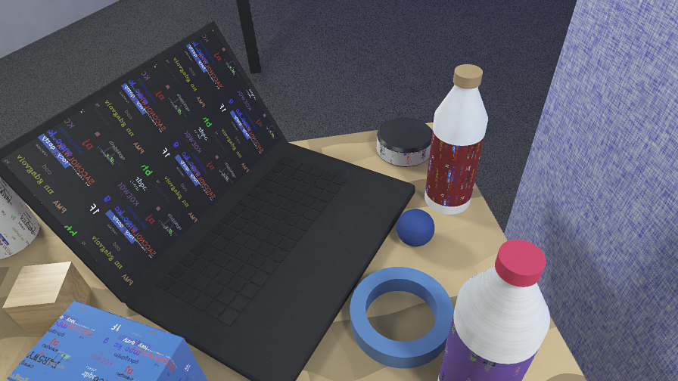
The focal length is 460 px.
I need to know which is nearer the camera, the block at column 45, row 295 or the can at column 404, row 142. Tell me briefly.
Looks like the block.
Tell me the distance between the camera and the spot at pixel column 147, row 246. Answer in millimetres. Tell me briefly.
Estimated at 550 millimetres.
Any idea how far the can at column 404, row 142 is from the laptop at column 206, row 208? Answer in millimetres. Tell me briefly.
Roughly 293 millimetres in a straight line.
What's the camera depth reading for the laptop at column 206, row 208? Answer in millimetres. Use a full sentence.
The camera is 613 millimetres from the laptop at column 206, row 208.
